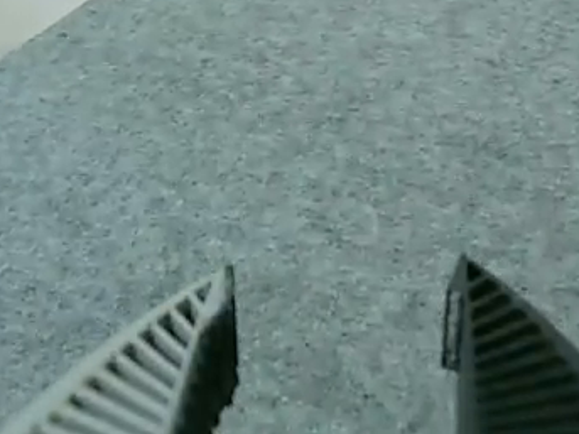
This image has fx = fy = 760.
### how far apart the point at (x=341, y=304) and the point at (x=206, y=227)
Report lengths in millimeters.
75

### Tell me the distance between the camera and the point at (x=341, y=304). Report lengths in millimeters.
294

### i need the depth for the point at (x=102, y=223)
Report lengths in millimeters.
344

